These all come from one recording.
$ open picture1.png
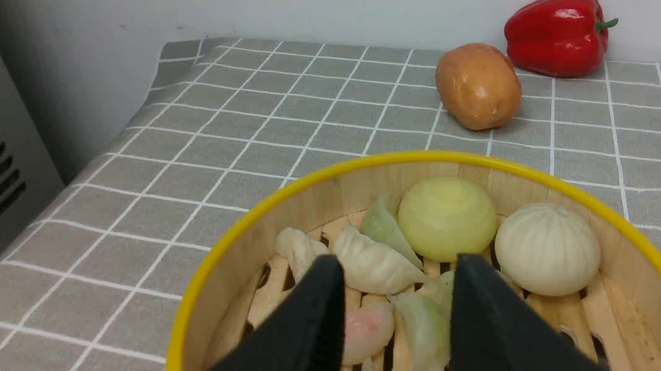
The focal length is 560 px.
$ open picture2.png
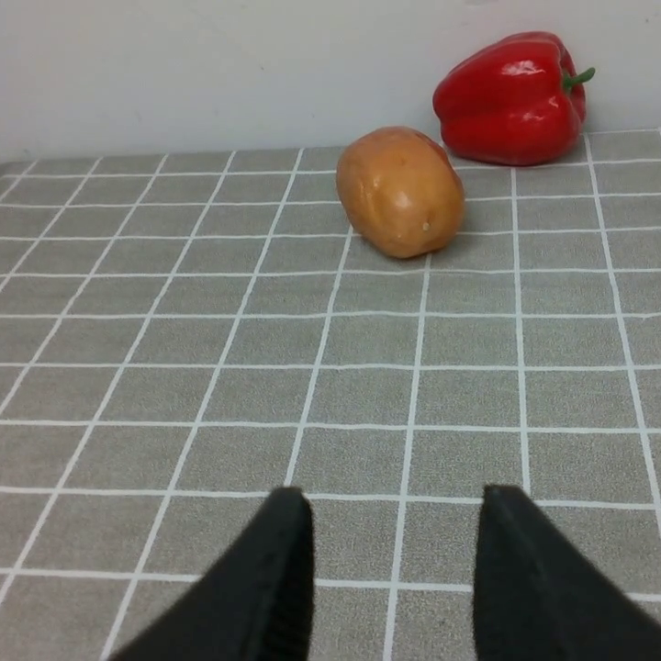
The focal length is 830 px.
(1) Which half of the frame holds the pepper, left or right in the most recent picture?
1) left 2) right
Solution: 2)
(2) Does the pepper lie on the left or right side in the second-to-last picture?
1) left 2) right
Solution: 2)
